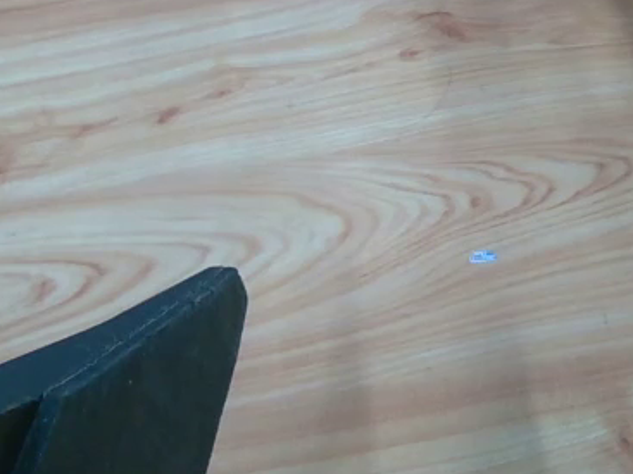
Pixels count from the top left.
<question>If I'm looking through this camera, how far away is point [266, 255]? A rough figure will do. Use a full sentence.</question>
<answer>Seen from the camera, point [266, 255] lies at a depth of 26 cm.</answer>
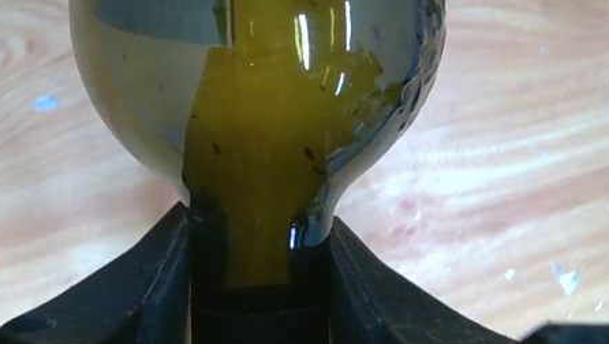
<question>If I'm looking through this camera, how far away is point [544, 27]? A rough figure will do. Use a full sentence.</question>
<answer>Seen from the camera, point [544, 27] lies at a depth of 25 cm.</answer>
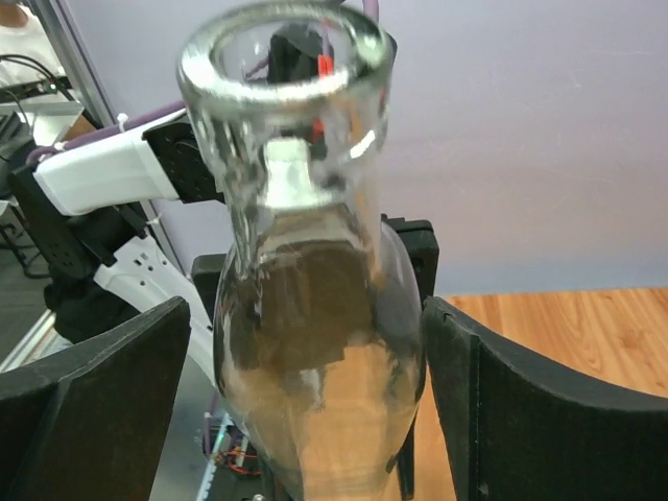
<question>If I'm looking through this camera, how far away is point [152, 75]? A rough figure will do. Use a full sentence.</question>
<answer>Seen from the camera, point [152, 75] lies at a depth of 62 cm.</answer>
